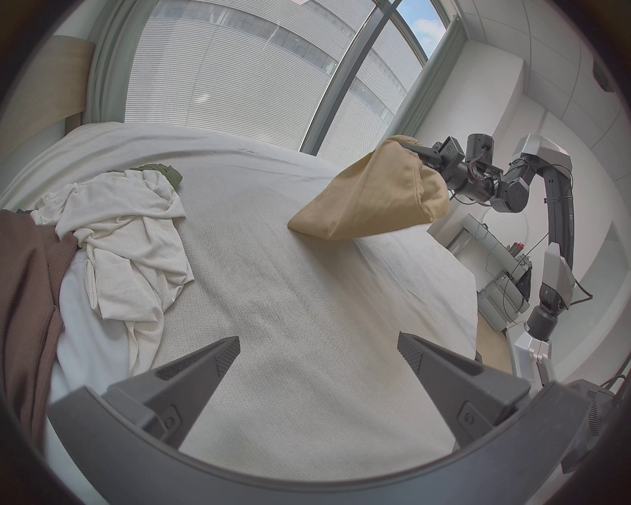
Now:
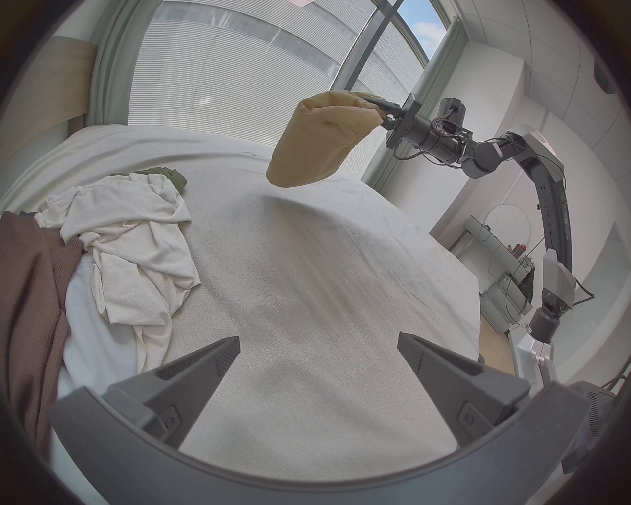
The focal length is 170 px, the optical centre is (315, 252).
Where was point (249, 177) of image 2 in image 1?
[246, 173]
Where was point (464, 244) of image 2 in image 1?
[461, 242]
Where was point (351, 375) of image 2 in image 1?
[346, 373]
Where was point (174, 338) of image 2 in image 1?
[166, 334]
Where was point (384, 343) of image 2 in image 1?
[380, 341]
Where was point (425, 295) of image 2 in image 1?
[422, 292]
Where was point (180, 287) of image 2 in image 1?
[173, 283]
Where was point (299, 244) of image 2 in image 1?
[295, 240]
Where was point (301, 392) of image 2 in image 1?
[295, 390]
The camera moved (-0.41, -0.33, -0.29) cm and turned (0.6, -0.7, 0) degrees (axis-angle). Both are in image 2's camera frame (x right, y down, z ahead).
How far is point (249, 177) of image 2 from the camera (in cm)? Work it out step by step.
Same point in image 1: (246, 173)
Lens distortion: too large to triangulate
Depth by eye ≈ 43.3 cm
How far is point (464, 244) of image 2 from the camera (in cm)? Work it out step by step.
Same point in image 1: (461, 242)
Lens distortion: too large to triangulate
Depth by eye ≈ 177.0 cm
